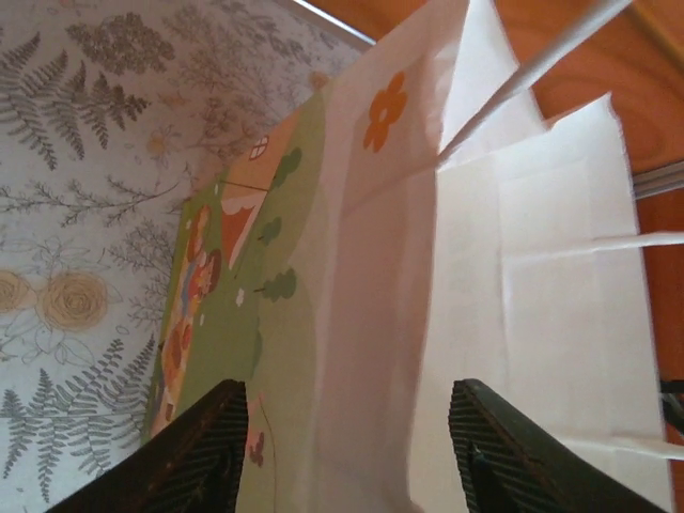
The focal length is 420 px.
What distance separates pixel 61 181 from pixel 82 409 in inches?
6.10

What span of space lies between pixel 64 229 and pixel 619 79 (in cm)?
66.8

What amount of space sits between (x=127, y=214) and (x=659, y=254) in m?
0.857

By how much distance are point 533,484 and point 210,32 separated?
0.414 meters

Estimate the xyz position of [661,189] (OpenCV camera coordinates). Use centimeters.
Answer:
(58.8, -12.2, 76.1)

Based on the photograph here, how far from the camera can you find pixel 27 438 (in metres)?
0.250

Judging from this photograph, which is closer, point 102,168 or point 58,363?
point 58,363

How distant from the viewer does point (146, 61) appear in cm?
33.4

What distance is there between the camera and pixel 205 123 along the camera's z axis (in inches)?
13.85

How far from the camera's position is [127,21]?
0.331 m

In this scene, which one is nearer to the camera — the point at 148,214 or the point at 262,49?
the point at 148,214

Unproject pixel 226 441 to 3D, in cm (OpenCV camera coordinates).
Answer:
(-2.5, 4.0, 8.8)

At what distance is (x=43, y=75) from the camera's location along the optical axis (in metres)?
0.292

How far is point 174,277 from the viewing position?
0.304m

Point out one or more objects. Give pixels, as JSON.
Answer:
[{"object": "bag", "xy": [374, 267]}]

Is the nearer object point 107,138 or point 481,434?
point 481,434

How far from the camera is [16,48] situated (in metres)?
0.285

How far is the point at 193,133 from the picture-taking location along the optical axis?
0.345m
